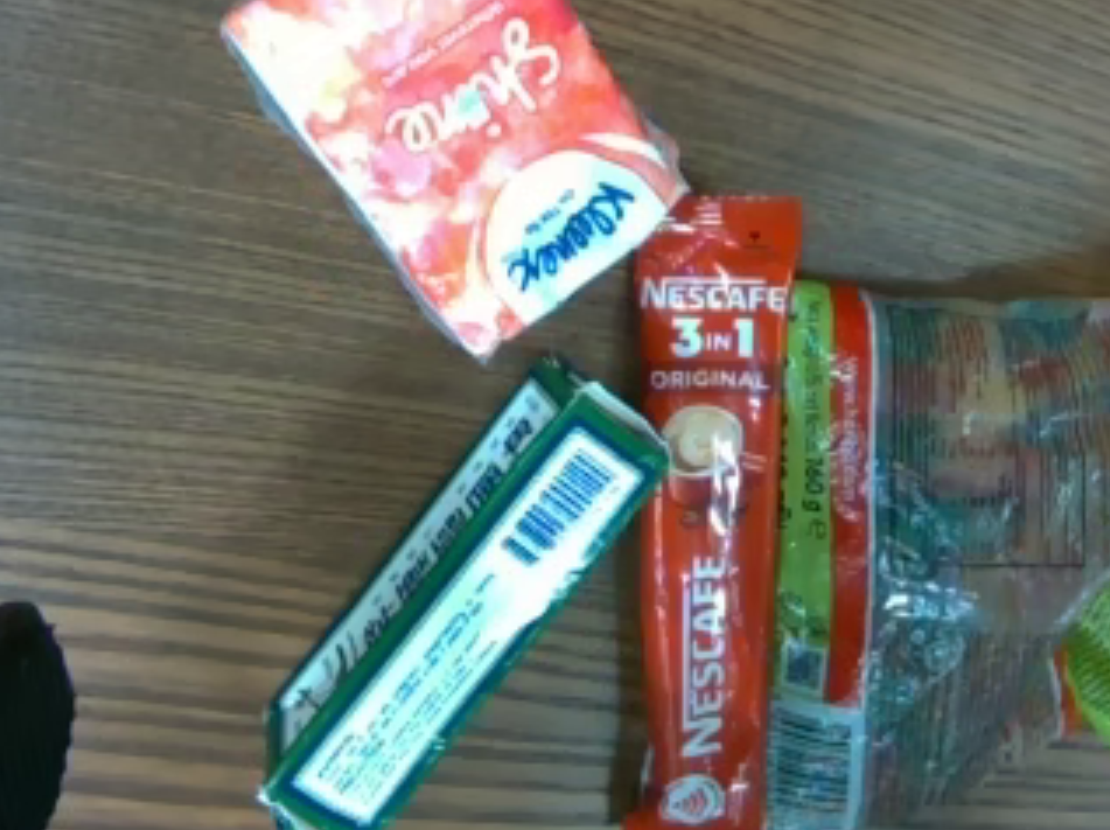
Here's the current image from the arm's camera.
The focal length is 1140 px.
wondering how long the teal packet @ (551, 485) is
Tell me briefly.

Best guess, 100 mm.

